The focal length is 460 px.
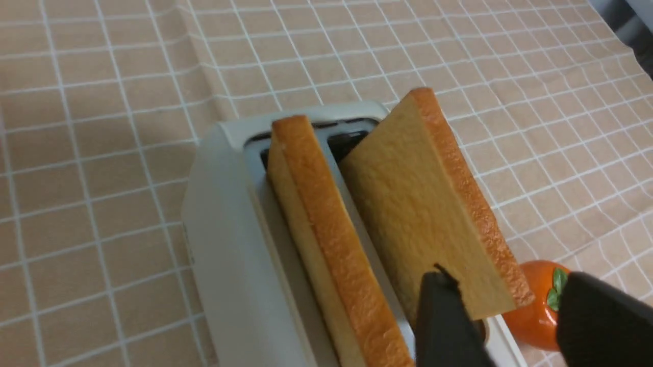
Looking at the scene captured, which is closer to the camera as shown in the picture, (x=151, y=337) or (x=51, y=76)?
(x=151, y=337)

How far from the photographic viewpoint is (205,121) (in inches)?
17.16

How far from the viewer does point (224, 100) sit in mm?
463

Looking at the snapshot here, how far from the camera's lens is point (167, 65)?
44.7cm

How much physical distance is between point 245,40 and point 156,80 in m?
0.123

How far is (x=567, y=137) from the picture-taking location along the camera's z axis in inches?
25.35

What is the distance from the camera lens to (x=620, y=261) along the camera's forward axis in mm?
568

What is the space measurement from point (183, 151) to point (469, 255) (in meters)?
0.291

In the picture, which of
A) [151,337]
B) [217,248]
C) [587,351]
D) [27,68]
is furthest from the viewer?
[27,68]

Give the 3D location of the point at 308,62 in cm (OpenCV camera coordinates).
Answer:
(-2.5, -14.8, 53.7)

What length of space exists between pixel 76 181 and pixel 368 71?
349mm

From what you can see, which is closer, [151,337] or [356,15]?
[151,337]

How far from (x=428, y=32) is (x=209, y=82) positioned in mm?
330

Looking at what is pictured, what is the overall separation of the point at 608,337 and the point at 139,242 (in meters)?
0.333

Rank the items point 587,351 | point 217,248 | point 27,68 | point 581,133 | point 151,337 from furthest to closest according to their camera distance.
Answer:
point 581,133, point 27,68, point 151,337, point 217,248, point 587,351

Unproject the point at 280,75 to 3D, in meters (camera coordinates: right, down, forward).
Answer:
(-0.055, -0.126, 0.511)

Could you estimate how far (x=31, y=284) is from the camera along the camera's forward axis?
31.8 cm

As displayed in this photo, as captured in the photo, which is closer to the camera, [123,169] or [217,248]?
[217,248]

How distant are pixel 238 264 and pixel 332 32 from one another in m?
0.419

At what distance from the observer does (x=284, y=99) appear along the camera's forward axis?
1.632 ft

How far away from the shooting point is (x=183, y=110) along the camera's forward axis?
431mm

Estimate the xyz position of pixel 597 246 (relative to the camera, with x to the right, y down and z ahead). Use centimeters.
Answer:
(32.6, 7.0, 56.5)

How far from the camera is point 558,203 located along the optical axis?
58.4cm
